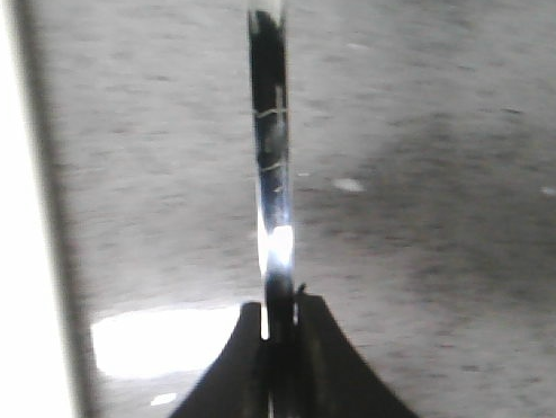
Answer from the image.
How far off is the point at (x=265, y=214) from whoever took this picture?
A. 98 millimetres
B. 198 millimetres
A
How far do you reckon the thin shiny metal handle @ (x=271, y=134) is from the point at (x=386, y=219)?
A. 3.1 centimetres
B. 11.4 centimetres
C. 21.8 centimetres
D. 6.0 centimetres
B
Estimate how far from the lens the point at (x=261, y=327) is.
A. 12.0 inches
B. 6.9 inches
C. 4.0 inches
C
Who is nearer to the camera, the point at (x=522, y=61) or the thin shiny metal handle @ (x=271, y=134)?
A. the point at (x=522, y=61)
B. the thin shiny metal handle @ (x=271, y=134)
B
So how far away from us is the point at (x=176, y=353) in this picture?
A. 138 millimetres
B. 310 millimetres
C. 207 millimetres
C
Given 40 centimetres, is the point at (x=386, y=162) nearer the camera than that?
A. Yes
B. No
A
